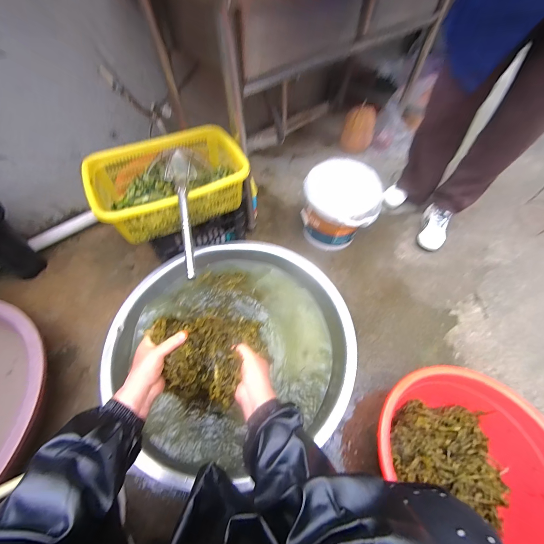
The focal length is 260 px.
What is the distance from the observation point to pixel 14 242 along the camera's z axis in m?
0.903

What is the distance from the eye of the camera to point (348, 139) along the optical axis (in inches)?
54.75

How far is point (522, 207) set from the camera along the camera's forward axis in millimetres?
1198

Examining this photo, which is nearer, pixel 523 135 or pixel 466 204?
pixel 523 135

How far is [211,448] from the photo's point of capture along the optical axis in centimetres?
59.8

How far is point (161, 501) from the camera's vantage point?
64.1cm

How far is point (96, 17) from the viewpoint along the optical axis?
0.716 metres

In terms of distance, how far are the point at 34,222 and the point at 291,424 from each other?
1266mm

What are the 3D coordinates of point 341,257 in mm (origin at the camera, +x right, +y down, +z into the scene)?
(286, -62, 1069)

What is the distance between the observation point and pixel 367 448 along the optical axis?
706 millimetres

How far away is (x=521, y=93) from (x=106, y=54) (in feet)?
4.187

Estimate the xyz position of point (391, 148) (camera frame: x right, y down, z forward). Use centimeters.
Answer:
(66.9, -69.5, 145.4)

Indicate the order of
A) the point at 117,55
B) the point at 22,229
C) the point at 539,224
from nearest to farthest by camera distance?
the point at 117,55
the point at 22,229
the point at 539,224

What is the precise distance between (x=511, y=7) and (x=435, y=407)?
1055 millimetres

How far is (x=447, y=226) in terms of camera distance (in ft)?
3.504

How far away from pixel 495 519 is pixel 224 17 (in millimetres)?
1285

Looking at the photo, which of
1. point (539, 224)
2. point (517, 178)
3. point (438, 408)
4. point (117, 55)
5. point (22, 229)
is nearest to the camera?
point (438, 408)

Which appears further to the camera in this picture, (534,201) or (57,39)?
(534,201)

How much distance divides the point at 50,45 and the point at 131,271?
75.8 centimetres

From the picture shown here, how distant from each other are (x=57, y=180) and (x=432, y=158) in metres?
1.498

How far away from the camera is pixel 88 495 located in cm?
30.0

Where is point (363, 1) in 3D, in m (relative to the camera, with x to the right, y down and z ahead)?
(0.285, -0.851, 0.815)

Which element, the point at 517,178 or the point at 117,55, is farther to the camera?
the point at 517,178
